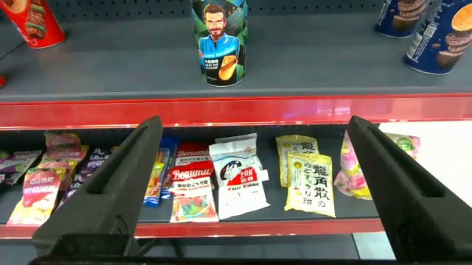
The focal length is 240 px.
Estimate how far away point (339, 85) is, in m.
0.341
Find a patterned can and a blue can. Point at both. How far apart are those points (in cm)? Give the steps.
Patterned can: at (220, 15), depth ≈ 27.4 cm
Blue can: at (400, 14), depth ≈ 42.6 cm
Gap across the image ≈ 31.9 cm
Depth gap = 42.6 - 27.4 = 15.2 cm
Total distance = √(gap across the image² + depth gap²) = √(31.9² + 15.2²) = 35.3 cm
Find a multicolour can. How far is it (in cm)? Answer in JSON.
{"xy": [30, 15], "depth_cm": 41.9}
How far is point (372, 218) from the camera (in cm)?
64.8
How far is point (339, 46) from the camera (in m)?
0.431
